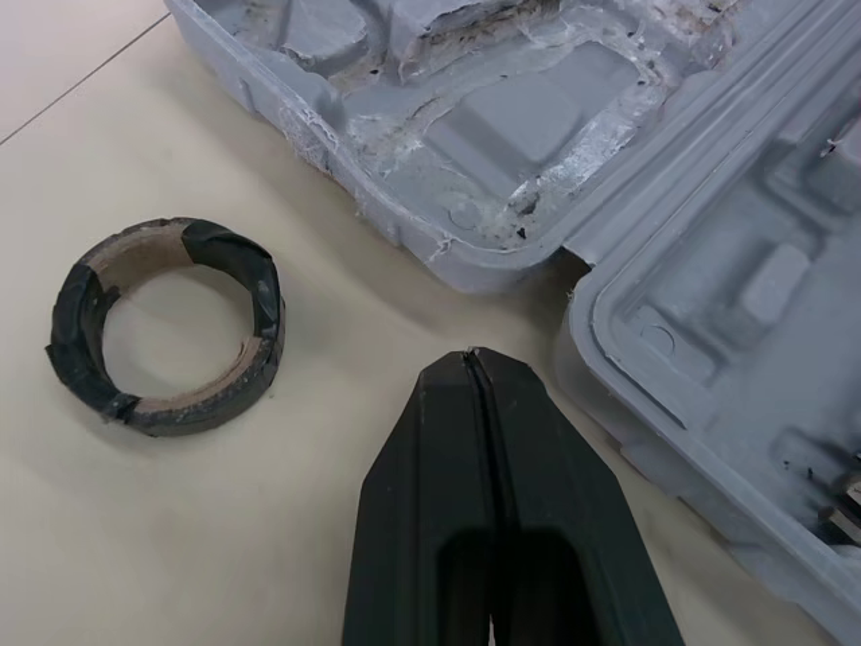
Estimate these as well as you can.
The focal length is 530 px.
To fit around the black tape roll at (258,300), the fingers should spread 0.046 m.
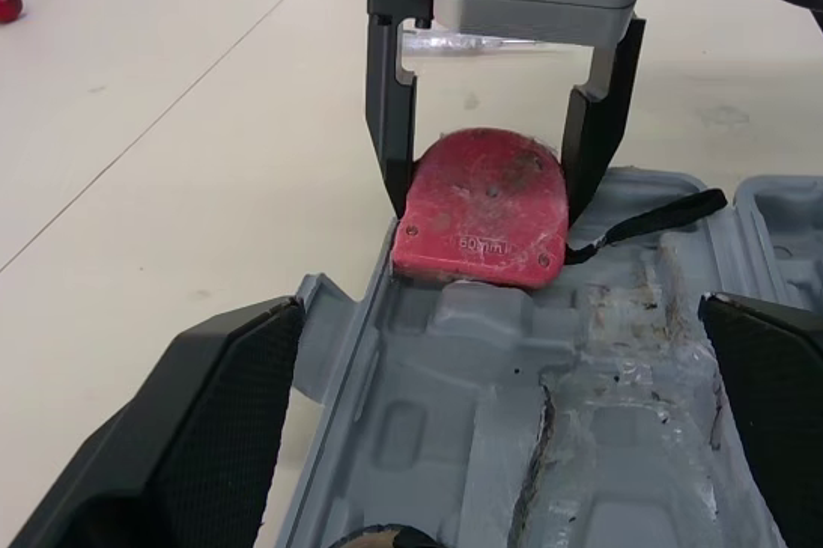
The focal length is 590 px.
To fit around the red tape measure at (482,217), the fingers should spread 0.056 m.
